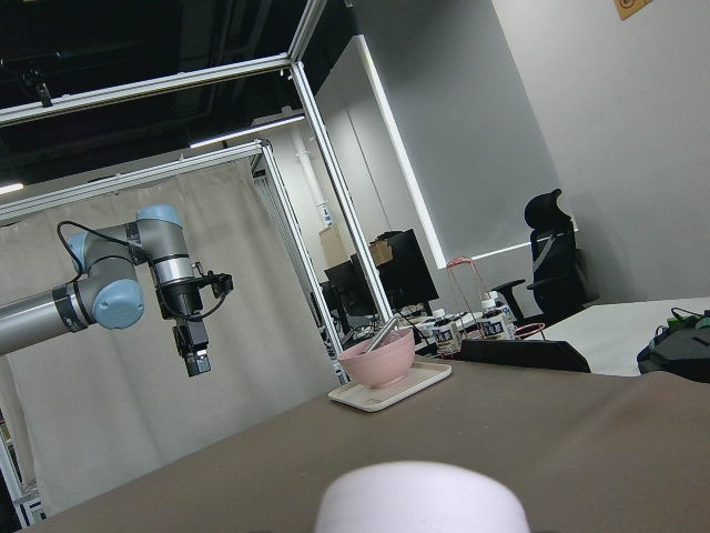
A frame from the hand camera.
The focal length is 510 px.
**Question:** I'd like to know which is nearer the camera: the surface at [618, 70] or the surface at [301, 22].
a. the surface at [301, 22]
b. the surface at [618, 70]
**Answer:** a

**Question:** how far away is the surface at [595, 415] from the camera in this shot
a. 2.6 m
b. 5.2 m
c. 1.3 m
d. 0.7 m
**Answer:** d

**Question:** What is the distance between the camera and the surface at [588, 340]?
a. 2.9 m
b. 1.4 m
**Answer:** b

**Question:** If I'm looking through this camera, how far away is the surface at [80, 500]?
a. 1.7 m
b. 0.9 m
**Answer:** a

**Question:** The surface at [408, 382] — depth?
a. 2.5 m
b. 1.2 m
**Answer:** b

